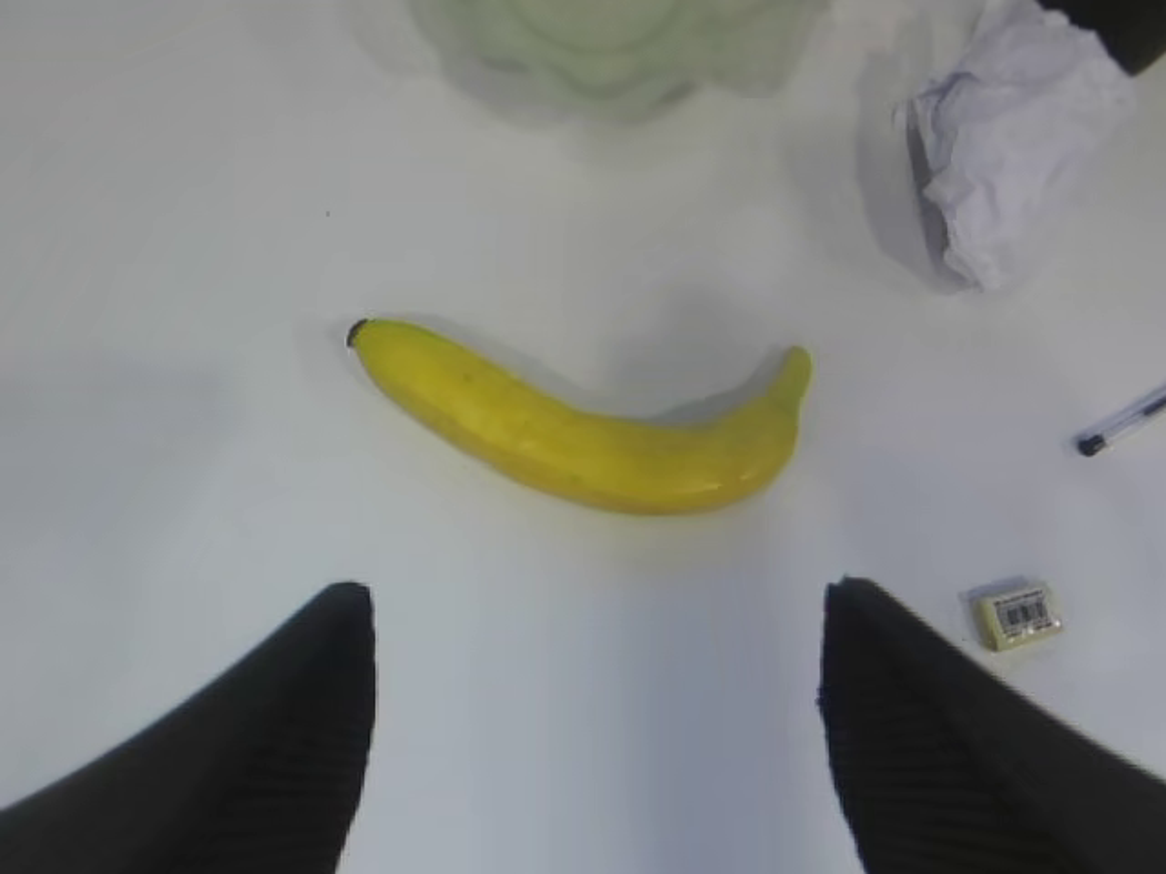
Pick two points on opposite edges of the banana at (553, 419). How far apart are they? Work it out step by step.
Physical size ≈ 16.1 cm
Endpoints: (407, 410), (796, 436)
Apparent size = √((796 - 407)² + (436 - 410)²) = 390 px
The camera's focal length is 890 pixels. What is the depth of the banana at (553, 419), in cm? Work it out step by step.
Depth = focal length · physical size / apparent size = 890 · 16.1 / 390 = 36.7 cm
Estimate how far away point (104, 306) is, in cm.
37.5
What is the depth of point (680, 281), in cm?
41.2
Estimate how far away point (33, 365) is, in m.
0.366
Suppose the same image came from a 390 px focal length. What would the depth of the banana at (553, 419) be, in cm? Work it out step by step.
Depth = focal length · physical size / apparent size = 390 · 16.1 / 390 = 16.1 cm
